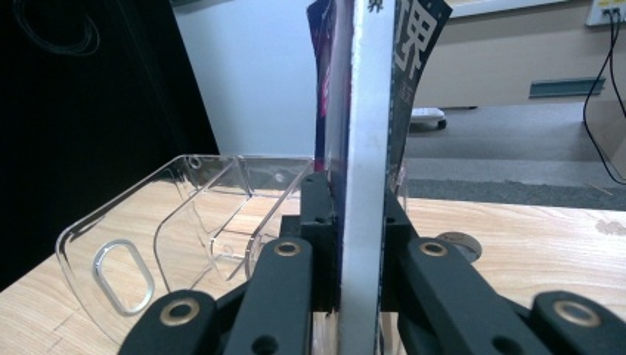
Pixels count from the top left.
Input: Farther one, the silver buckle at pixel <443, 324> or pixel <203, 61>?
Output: I'd need a view that shows the silver buckle, and this one doesn't.
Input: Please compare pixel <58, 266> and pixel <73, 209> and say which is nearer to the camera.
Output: pixel <58, 266>
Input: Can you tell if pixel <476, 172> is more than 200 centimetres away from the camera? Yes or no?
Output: no
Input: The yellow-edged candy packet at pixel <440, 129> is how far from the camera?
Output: No yellow-edged candy packet in view, so I can't say.
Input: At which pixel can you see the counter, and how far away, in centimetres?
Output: <517, 230>, 34.6 centimetres
